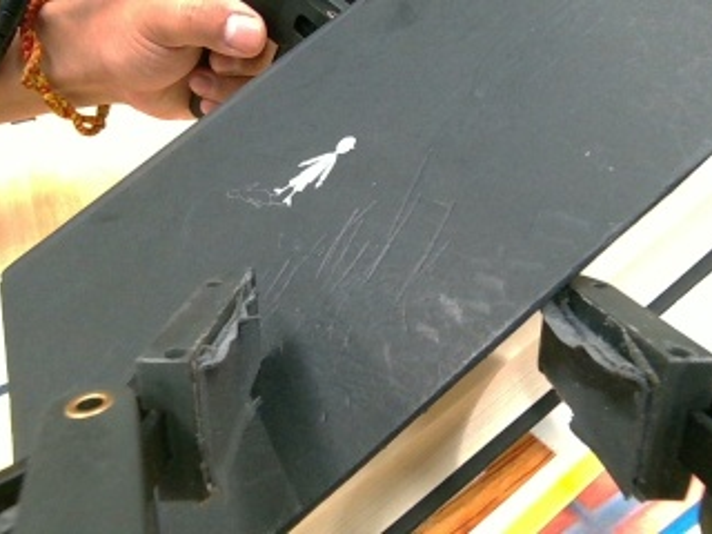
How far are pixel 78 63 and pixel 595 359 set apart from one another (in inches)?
10.78

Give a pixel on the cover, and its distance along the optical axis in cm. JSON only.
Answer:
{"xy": [317, 170], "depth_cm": 12.8}

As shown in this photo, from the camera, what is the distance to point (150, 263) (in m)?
0.137

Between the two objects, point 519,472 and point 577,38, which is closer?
point 577,38

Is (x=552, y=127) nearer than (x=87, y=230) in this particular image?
Yes

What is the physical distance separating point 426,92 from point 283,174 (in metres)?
0.044

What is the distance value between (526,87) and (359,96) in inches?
1.98

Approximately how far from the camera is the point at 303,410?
0.292ft

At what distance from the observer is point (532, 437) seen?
169 mm

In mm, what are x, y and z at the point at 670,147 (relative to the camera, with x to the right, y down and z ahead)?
(62, -23, 93)

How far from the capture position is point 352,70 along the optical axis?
15.2 cm

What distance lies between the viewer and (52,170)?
38.2 cm

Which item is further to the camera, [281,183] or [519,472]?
[519,472]

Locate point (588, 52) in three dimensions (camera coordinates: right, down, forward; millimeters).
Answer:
(52, -48, 107)

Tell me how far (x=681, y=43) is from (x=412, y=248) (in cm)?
7.0

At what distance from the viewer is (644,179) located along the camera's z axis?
86mm

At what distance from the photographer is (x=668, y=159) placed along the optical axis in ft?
0.291

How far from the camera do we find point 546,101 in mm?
103
